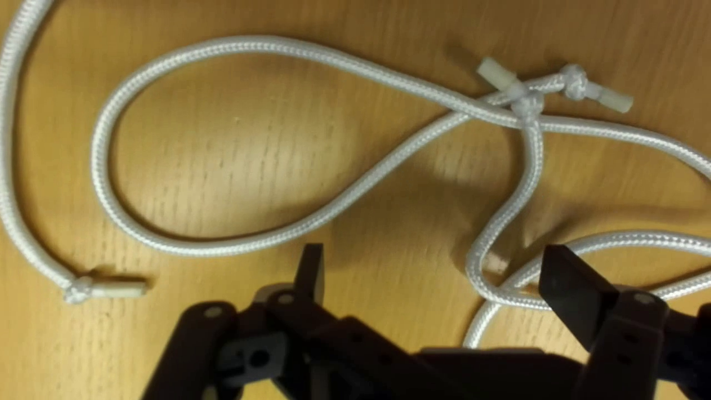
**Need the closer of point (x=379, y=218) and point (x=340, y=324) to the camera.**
point (x=340, y=324)

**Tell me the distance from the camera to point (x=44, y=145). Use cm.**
roughly 15.9 centimeters

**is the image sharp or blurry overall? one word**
Blurry

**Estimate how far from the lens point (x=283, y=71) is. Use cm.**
roughly 15.4 centimeters

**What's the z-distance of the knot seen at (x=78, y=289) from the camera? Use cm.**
roughly 16.6 centimeters

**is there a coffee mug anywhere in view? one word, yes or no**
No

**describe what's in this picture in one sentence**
White braided cords with knotted ends lie looped and crossed on a wood-grain surface, with black gripper parts along the bottom edge.

